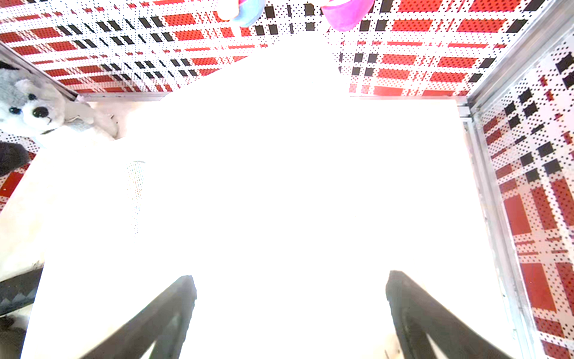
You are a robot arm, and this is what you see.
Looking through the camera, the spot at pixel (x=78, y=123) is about 470 mm away.
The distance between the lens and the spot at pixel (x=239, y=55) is 494 mm.
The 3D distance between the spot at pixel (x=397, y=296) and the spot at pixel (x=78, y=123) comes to 681 mm.
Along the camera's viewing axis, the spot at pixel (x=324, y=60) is 193 mm out.
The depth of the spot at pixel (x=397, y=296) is 88 mm.
